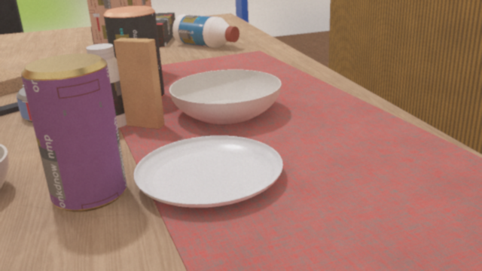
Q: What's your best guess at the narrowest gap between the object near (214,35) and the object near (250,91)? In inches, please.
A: 10.6
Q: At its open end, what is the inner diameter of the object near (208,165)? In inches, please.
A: 5.2
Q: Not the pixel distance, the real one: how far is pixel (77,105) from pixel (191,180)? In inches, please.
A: 4.9
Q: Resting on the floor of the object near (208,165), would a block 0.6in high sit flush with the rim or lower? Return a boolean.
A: false
